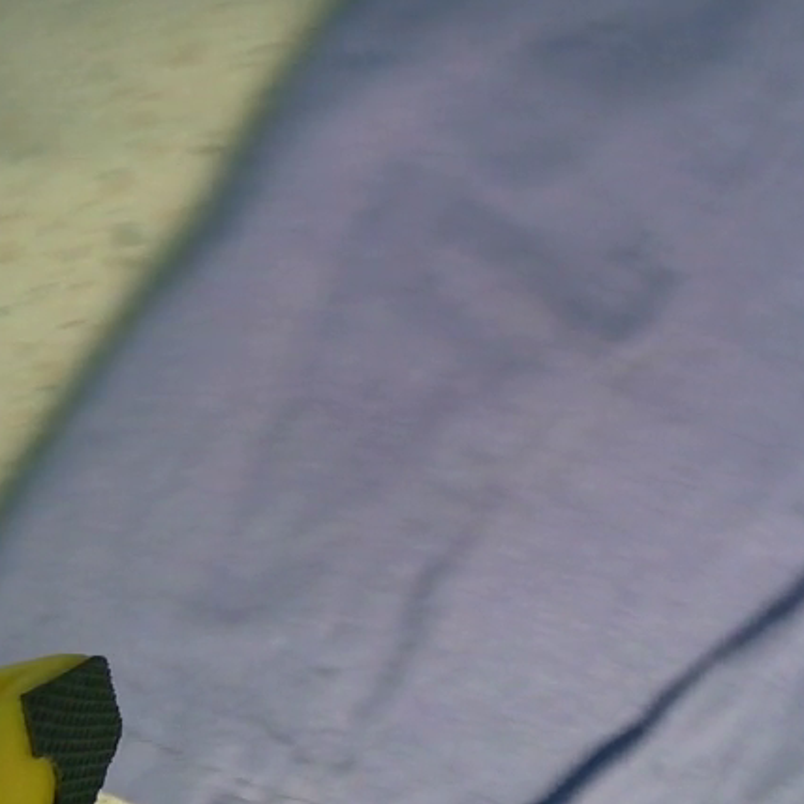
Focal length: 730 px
- measured fingertip distance to the cloth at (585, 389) (centimeters): 12.5
